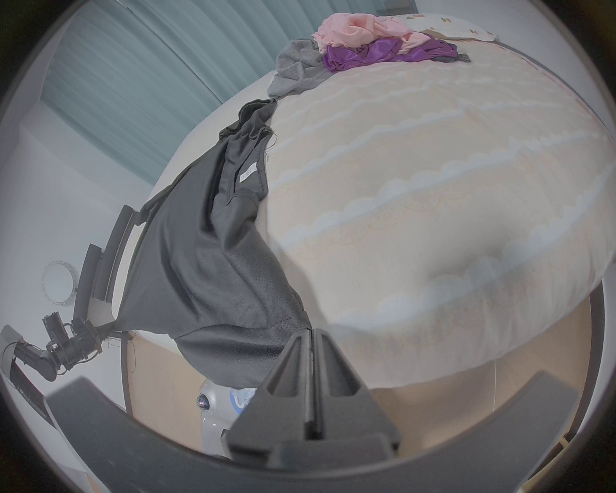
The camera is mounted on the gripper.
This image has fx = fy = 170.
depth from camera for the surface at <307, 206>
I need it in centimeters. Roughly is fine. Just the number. 14
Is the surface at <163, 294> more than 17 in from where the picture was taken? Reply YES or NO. NO
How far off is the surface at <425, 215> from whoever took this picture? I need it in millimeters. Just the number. 95
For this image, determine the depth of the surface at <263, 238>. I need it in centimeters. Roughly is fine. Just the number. 15
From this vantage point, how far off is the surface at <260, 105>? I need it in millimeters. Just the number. 278
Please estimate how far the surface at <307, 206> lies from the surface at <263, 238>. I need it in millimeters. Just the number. 49
